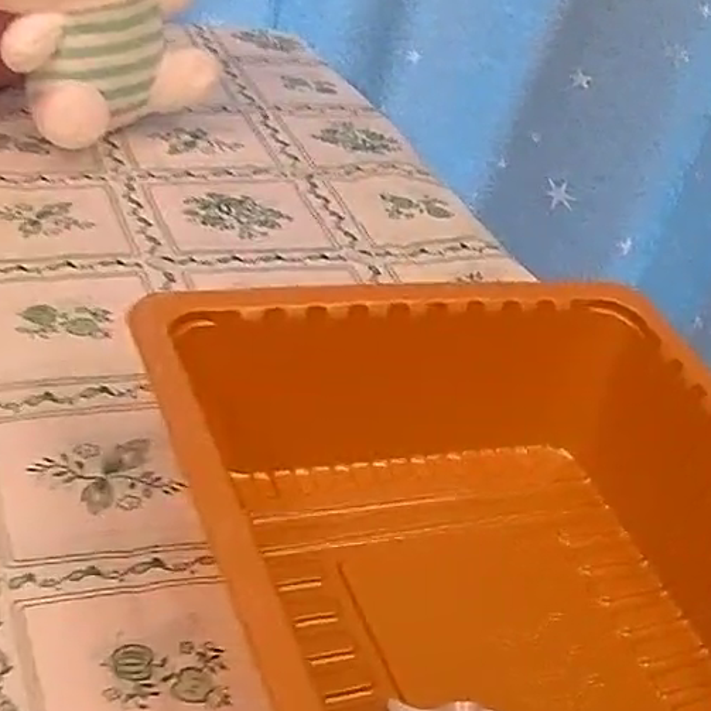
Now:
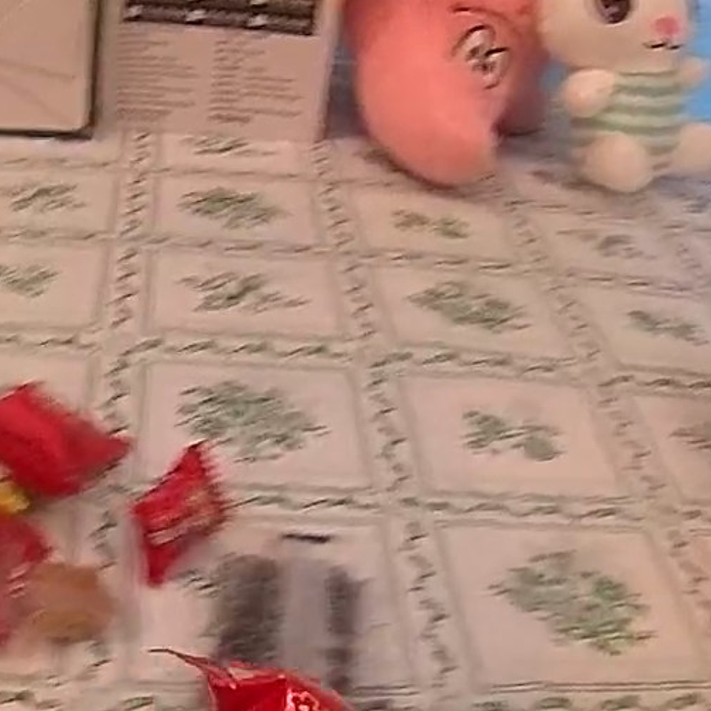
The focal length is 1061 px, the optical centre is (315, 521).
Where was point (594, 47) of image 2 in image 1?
out of view
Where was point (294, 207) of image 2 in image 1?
out of view
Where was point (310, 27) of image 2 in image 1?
out of view
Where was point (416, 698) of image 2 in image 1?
out of view
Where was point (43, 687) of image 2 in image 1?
out of view
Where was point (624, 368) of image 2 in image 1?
out of view
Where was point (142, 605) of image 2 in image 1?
out of view
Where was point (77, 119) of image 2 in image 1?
out of view
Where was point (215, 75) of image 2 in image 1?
out of view
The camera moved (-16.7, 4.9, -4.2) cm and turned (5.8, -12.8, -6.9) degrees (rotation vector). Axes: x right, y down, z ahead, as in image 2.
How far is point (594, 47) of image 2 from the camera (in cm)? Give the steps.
Match in image 1: out of view, so can't triangulate
Depth by eye ≈ 56.1 cm
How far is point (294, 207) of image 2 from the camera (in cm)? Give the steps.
Match in image 1: out of view, so can't triangulate
Depth by eye ≈ 52.7 cm
